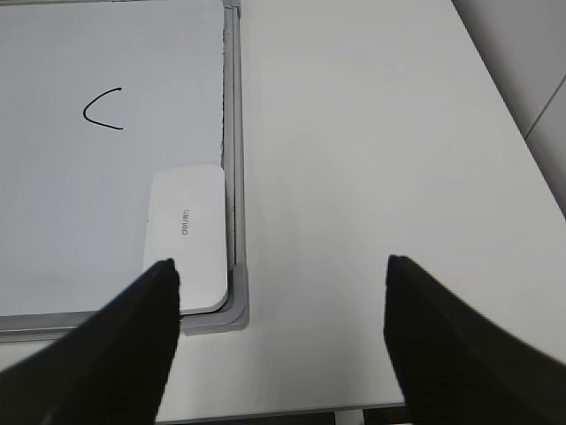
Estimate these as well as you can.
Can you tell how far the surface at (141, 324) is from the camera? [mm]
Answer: Approximately 91mm.
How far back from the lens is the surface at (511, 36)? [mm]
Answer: Approximately 482mm.
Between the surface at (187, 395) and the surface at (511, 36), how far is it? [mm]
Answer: Approximately 481mm.
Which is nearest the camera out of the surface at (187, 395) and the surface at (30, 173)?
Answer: The surface at (187, 395).
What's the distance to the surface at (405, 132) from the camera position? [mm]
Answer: Approximately 454mm.
